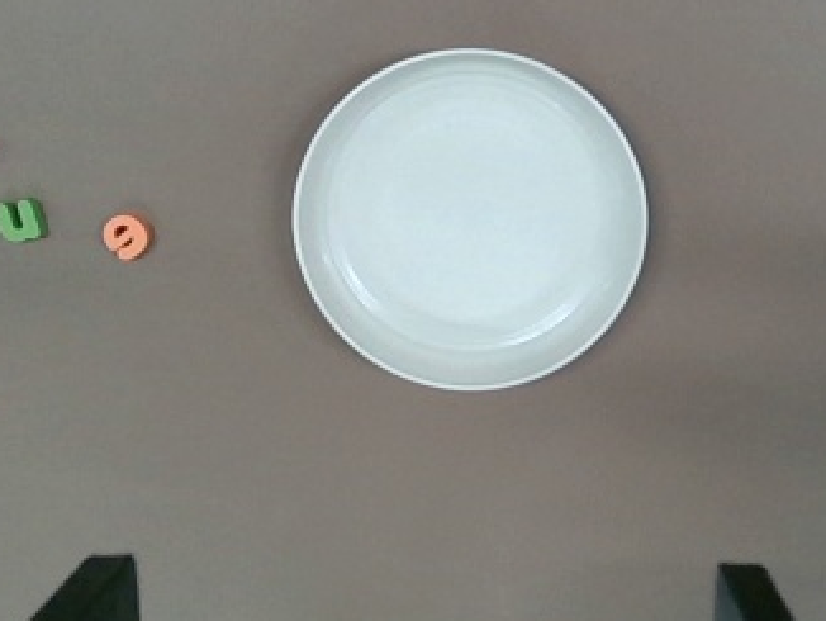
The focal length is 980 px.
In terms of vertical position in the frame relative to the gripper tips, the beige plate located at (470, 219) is further up.
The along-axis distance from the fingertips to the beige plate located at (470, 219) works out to 41.3 centimeters.
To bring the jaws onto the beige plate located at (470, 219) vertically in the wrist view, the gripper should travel 1.7 centimeters up.
